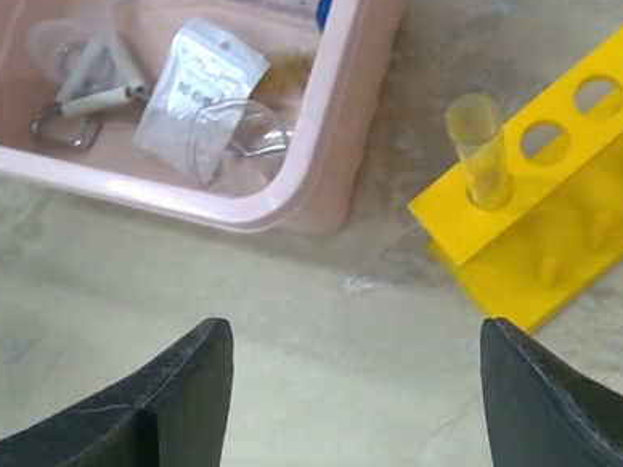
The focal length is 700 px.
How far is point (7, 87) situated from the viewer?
1.585 feet

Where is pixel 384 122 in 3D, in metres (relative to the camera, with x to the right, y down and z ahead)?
(0.046, -0.068, 0.434)

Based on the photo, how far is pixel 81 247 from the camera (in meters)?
0.479

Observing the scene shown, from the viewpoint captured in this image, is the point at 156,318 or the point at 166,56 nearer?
the point at 156,318

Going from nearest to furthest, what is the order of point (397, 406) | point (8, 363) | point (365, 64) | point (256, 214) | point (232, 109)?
point (256, 214) < point (365, 64) < point (397, 406) < point (232, 109) < point (8, 363)

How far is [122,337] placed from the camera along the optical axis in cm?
45.7

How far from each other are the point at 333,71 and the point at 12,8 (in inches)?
11.43

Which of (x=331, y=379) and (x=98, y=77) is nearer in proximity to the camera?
(x=331, y=379)

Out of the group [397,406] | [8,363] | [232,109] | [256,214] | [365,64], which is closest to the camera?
[256,214]

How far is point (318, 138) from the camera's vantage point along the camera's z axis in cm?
28.6

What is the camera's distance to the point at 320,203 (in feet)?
1.177

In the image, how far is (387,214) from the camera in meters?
0.421

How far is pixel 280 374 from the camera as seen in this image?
0.420m

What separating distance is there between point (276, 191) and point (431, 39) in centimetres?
20.4

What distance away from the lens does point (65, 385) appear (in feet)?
1.514

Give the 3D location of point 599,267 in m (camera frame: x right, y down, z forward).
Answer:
(0.155, 0.018, 0.364)

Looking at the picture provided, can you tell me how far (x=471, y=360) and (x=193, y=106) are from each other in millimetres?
228

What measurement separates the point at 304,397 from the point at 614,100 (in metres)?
0.236

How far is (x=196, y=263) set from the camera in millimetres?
452

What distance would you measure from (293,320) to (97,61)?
225 mm

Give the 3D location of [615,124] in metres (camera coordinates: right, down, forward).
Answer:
(0.136, -0.049, 0.303)

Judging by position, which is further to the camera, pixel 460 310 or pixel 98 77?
pixel 98 77

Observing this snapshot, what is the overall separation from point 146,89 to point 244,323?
0.550ft
